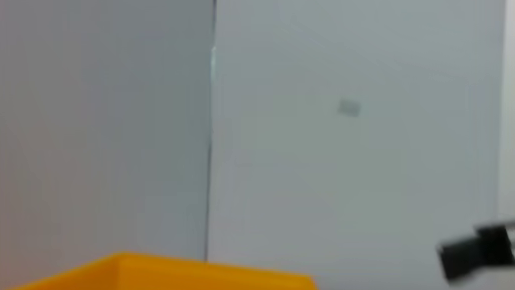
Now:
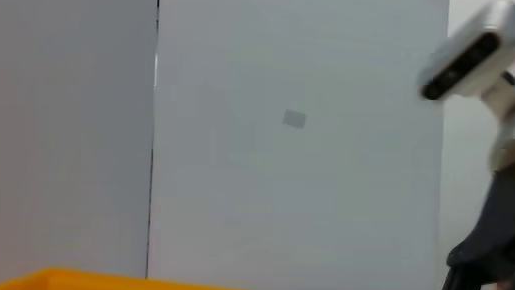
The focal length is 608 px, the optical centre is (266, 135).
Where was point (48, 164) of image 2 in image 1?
[114, 154]
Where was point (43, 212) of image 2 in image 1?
[111, 199]
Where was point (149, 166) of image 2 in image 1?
[207, 155]
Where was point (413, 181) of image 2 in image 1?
[470, 168]
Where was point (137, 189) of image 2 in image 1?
[196, 177]
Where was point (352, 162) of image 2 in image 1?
[407, 150]
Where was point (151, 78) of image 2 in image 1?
[208, 70]
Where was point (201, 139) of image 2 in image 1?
[257, 128]
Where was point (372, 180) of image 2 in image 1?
[428, 168]
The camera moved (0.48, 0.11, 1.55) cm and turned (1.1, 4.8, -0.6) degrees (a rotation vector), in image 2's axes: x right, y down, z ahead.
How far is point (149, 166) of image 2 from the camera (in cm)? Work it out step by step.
Same point in image 1: (207, 155)
Lens distortion: small
Without the rotation = (207, 155) rotated by (-1.1, -4.8, 0.6) degrees = (155, 166)
Parallax in x = 155 - 149 = 6 px, too small to triangulate
Depth ≈ 84.9 cm
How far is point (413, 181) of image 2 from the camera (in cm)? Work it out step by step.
Same point in image 1: (470, 168)
Lens distortion: small
Without the rotation = (470, 168) rotated by (-1.1, -4.8, 0.6) degrees = (415, 181)
Parallax in x = 415 - 413 = 2 px, too small to triangulate
Depth ≈ 81.9 cm
